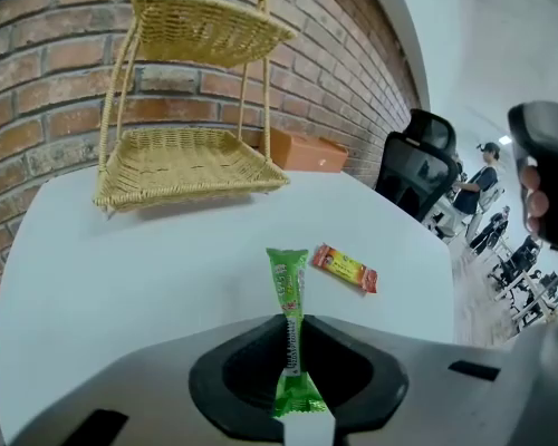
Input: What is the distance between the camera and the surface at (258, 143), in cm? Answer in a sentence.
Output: It's roughly 48.0 cm from the lens.
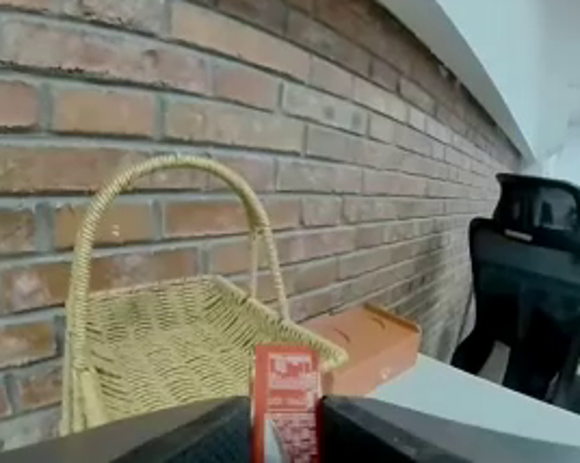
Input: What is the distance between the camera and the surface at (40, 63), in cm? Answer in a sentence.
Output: It's roughly 24.0 cm from the lens.
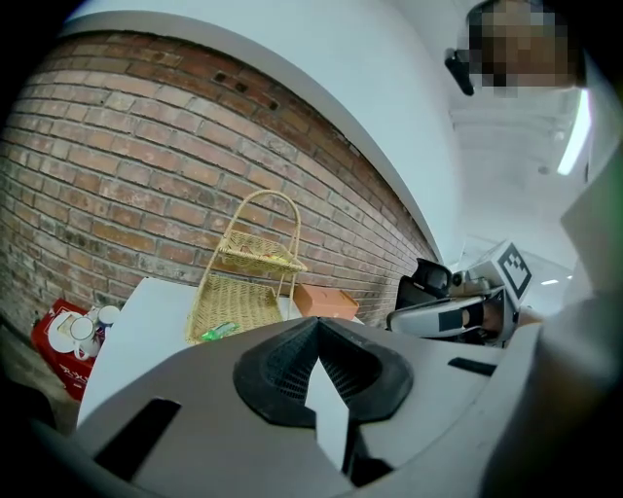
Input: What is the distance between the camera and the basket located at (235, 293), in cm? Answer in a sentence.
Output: It's roughly 41.0 cm from the lens.
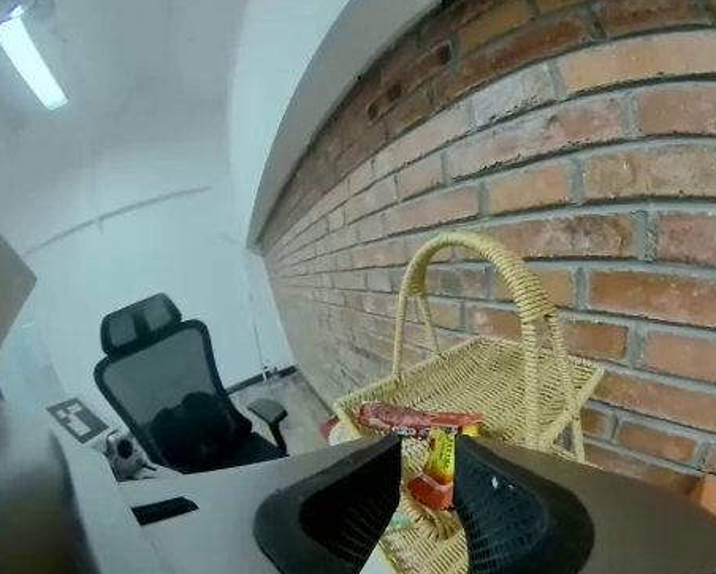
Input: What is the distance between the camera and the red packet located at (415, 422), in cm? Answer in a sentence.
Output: It's roughly 16.7 cm from the lens.
